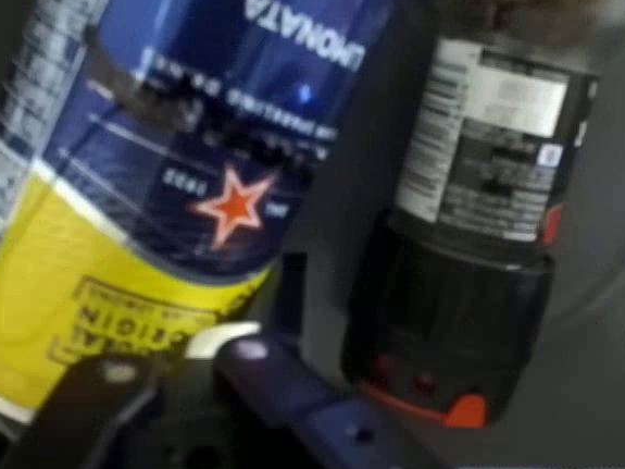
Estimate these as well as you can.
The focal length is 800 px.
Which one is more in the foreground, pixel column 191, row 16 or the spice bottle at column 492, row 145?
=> pixel column 191, row 16
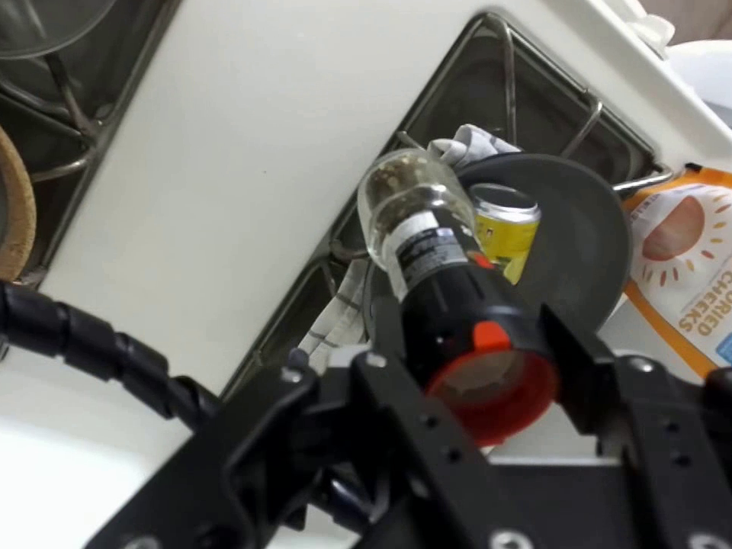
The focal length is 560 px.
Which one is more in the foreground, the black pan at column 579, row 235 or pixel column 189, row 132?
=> pixel column 189, row 132
